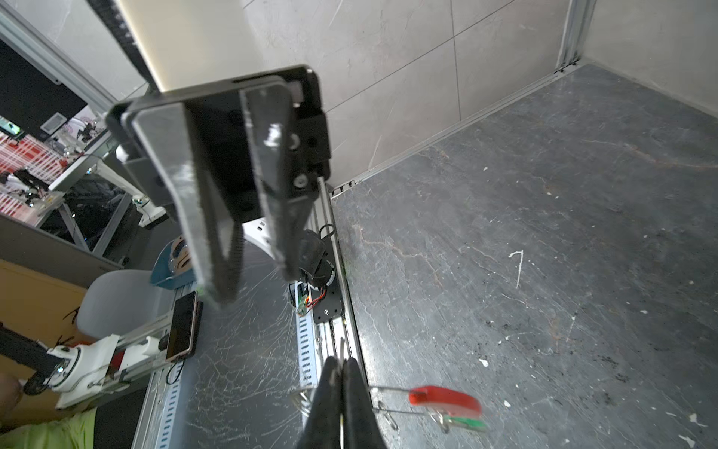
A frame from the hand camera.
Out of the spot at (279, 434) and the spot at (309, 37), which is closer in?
The spot at (279, 434).
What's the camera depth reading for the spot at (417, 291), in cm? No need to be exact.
49cm.
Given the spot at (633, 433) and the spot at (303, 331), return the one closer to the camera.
The spot at (633, 433).
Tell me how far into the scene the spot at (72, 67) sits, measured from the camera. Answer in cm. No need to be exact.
49cm.
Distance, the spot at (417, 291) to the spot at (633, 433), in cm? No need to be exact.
29cm.
